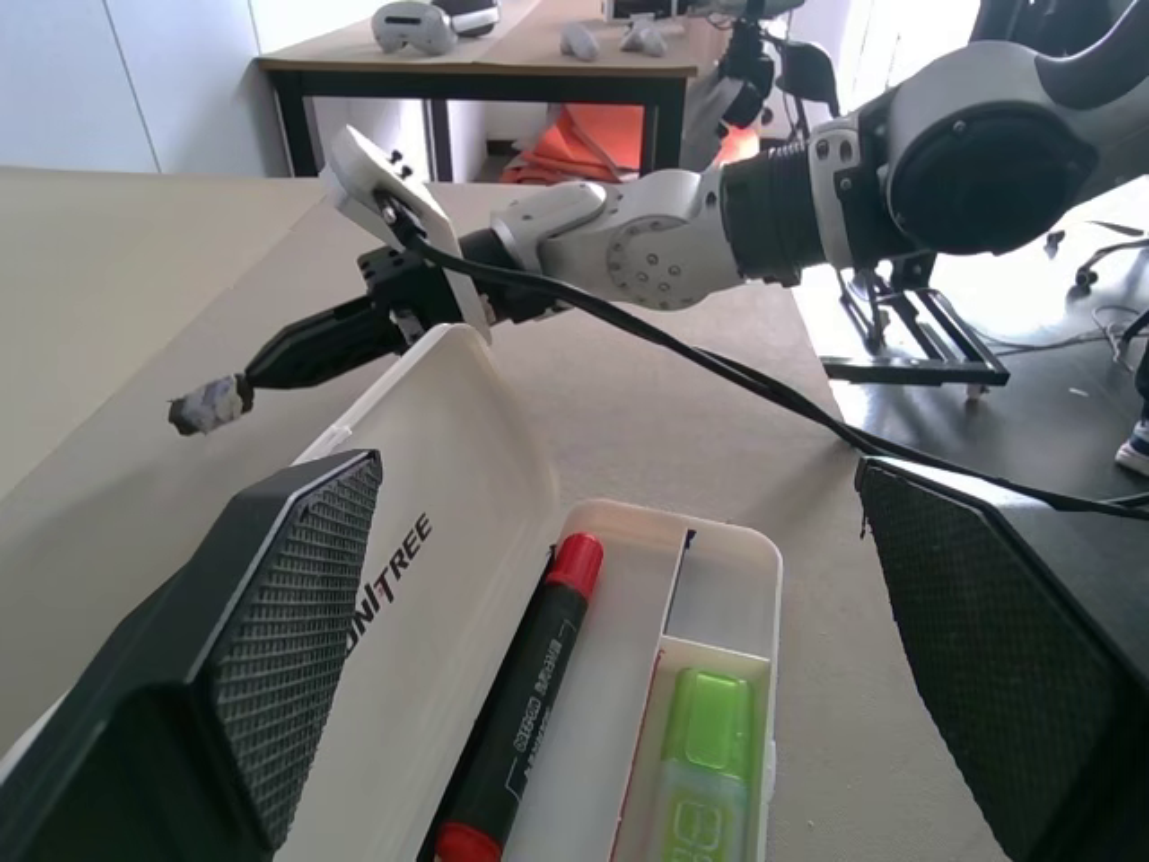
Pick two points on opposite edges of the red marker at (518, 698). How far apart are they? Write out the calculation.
True span ≈ 1.7 cm
Opposite edges: (498, 691), (550, 710)
Span in the image = √((550 - 498)² + (710 - 691)²) = 55 px
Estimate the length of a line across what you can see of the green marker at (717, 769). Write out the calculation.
True span ≈ 2.5 cm
Opposite edges: (661, 764), (751, 773)
Span in the image = √((751 - 661)² + (773 - 764)²) = 90 px
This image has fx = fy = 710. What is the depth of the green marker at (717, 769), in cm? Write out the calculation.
Distance from the camera = focal length × true span / span in the image = 710 × 2.5 / 90 = 19.7 cm
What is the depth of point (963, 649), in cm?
7.5
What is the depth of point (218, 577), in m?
0.064
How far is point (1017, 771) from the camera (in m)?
0.067
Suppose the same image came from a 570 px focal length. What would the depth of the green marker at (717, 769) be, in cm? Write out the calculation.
Distance from the camera = focal length × true span / span in the image = 570 × 2.5 / 90 = 15.8 cm
